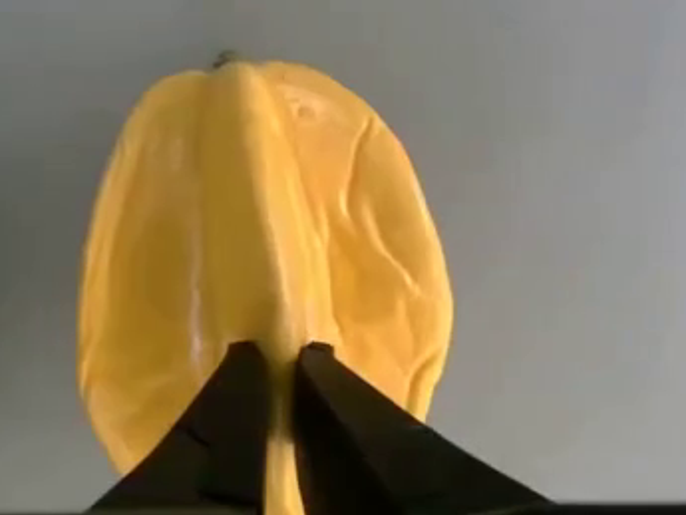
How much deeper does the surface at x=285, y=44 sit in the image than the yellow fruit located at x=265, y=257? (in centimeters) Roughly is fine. 5
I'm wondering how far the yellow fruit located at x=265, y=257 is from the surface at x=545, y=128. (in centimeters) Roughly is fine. 10
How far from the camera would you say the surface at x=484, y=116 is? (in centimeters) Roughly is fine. 17
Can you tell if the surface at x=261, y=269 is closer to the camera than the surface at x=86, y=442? yes
